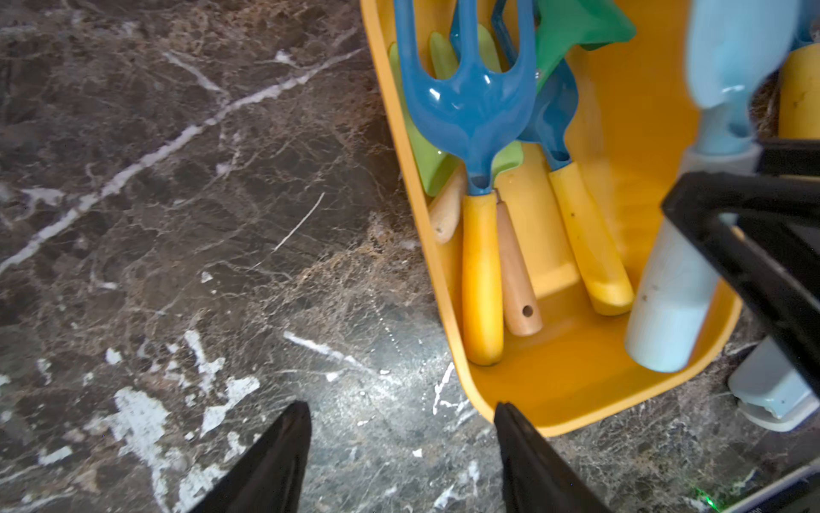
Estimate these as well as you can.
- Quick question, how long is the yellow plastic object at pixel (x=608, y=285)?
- approximately 9.5 centimeters
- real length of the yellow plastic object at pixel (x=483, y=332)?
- approximately 9.5 centimeters
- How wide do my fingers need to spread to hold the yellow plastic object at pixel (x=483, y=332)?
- approximately 2.2 centimeters
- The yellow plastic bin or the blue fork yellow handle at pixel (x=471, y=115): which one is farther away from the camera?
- the yellow plastic bin
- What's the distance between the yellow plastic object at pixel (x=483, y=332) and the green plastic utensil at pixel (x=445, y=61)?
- approximately 15.0 centimeters
